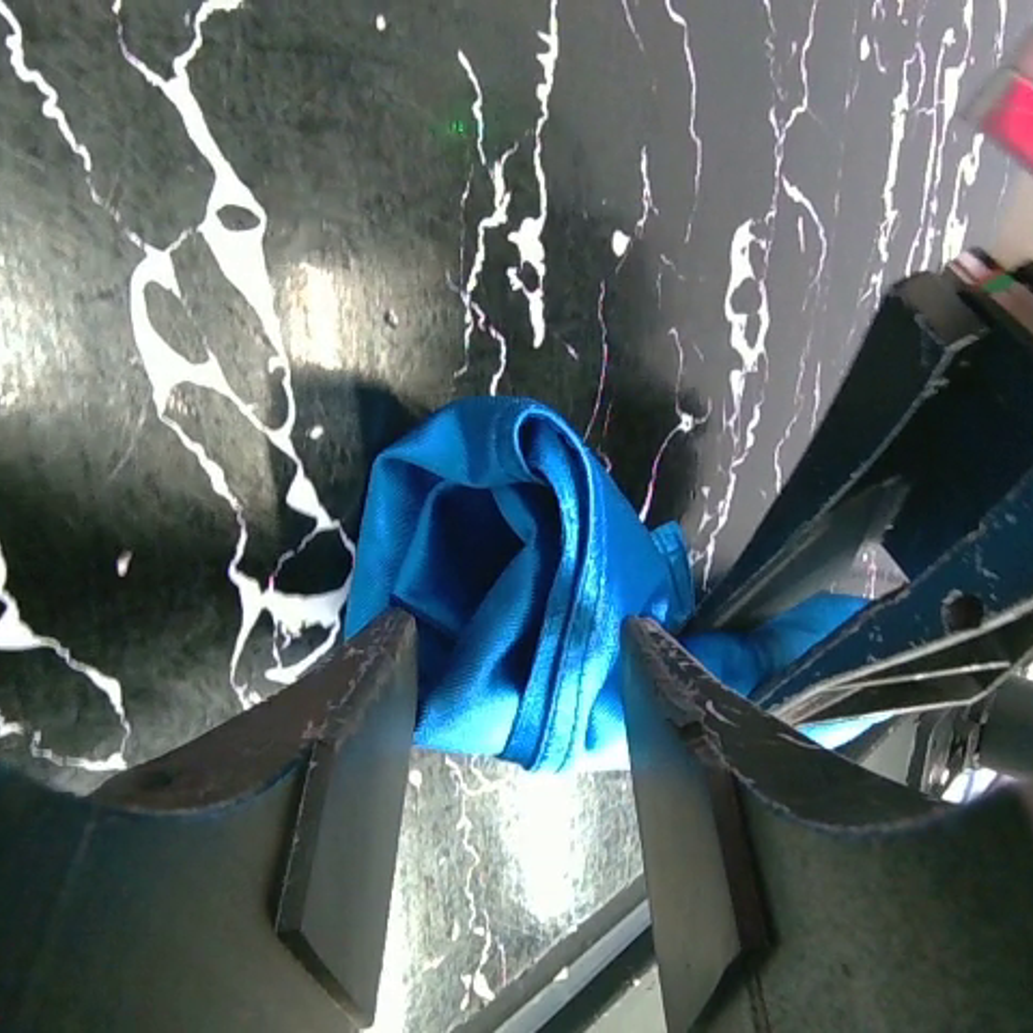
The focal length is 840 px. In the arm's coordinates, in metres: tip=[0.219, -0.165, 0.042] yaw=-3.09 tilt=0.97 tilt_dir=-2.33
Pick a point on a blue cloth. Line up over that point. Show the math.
Blue cloth: pixel (500, 536)
Spot straight below the gripper: (506, 626)
Gap right in the image ≈ 0.013 m
Gap up in the image ≈ 0.011 m
Image right, in the arm's axes = (cos(yaw), sin(yaw)) = (cos(-3.09), sin(-3.09)) = (-0.999, -0.052)
Image up, in the arm's axes = (-sin(yaw), cos(yaw)) = (0.052, -0.999)
Move = gap right × image right + gap up × image up = 0.013 × (-0.999, -0.052) + 0.011 × (0.052, -0.999) = (-0.012, -0.012) m
Goal = tip + move = (0.219, -0.165) + (-0.012, -0.012) = (0.207, -0.177) m
Distance to move = √((-0.012)² + (-0.012)²) = 0.017 m
Lined up already (within 0.02 m)? 0.017 < 0.02, so yes
